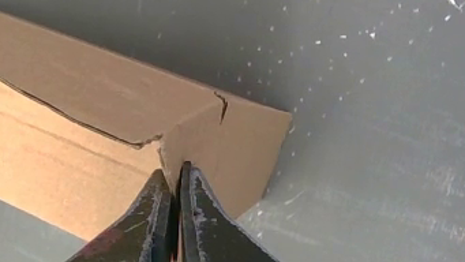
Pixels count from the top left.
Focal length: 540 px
What's the depth to the cardboard seen at (56, 124)? Tell me briefly.
Looks like 7in.
aligned with the cardboard seen at (56, 124) within 0.7in?
No
